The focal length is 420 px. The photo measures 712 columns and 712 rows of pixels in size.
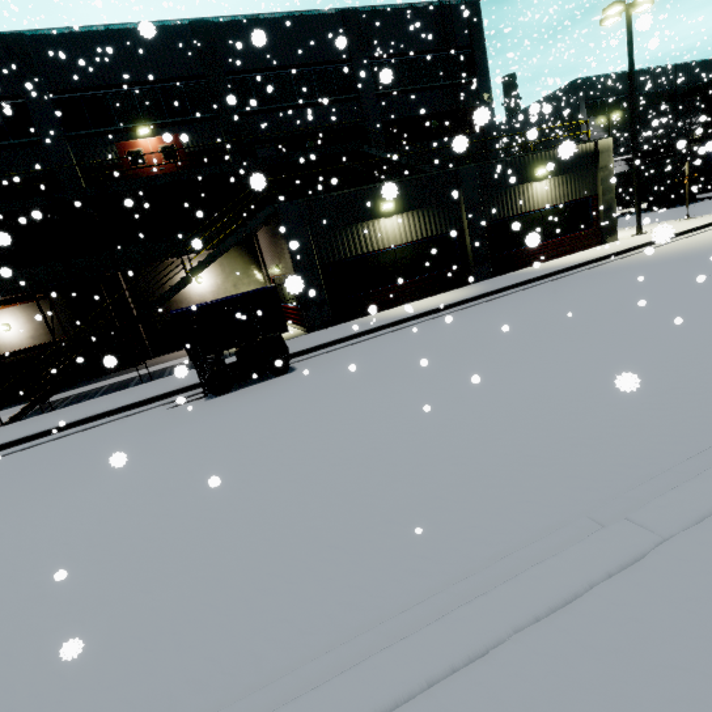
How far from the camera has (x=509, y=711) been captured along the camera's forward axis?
2155mm

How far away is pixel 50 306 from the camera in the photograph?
67.5ft

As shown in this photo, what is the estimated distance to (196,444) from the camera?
829 centimetres

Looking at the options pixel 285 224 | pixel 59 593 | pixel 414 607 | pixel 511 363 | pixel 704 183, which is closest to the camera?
pixel 414 607

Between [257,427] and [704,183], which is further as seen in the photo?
[704,183]

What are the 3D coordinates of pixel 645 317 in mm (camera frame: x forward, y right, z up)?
(9107, 6337, 825)

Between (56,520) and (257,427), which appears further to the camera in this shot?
(257,427)

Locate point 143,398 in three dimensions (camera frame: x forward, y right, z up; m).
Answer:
(12.42, -6.27, -1.28)

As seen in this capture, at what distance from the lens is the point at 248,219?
76.9 feet

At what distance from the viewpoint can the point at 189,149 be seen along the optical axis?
2213 centimetres

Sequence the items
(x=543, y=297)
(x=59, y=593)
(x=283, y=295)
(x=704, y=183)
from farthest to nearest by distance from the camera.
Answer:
(x=704, y=183)
(x=283, y=295)
(x=543, y=297)
(x=59, y=593)

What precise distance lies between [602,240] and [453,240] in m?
8.77

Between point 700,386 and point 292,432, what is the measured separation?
6.26 meters

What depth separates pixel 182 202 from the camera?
879 inches

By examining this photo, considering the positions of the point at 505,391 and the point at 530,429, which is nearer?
the point at 530,429

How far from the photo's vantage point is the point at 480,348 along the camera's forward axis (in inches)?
389

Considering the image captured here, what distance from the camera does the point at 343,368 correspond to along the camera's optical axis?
11239mm

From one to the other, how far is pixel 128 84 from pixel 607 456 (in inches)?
1004

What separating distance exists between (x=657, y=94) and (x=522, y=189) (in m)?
50.6

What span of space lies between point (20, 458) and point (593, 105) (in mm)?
62030

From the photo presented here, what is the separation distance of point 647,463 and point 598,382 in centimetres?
243

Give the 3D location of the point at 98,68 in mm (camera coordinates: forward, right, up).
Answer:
(20462, -11956, 13307)

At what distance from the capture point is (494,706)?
2.20 metres
